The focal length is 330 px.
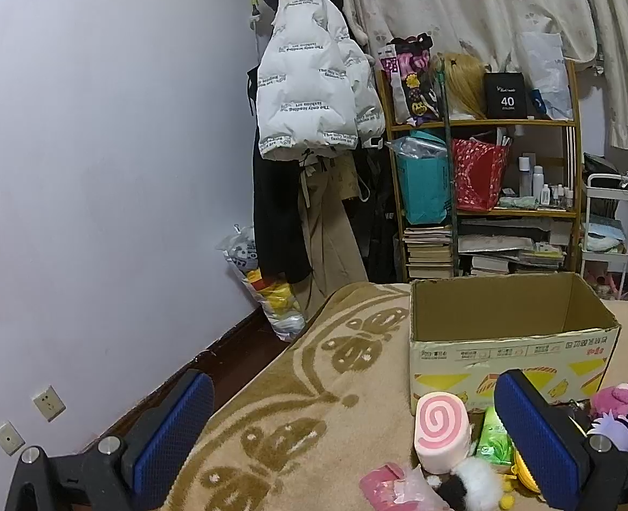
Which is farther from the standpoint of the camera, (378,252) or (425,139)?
(378,252)

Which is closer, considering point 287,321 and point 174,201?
point 174,201

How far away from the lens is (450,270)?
3.745ft

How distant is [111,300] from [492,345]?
1051mm

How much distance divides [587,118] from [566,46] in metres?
0.323

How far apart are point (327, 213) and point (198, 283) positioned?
1.800 ft

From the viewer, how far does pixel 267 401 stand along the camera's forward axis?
1.442ft

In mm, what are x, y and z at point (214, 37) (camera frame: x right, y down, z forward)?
(-445, -912, 1136)

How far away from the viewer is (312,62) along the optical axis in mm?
866

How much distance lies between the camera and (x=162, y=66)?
0.981 metres

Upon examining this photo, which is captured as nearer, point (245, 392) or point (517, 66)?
point (245, 392)

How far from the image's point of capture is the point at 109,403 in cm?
88.5

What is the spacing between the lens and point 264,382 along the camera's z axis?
0.487 m

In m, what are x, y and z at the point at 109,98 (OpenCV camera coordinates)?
(-0.680, -0.514, 0.847)

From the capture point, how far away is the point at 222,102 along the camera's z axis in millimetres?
1219

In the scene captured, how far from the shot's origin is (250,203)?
1.372 meters

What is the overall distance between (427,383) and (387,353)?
0.515 feet

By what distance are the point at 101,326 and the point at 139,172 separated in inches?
19.99

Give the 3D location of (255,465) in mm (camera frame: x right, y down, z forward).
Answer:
(-76, 246, 334)

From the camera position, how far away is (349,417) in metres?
0.375

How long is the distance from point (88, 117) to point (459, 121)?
47.98 inches
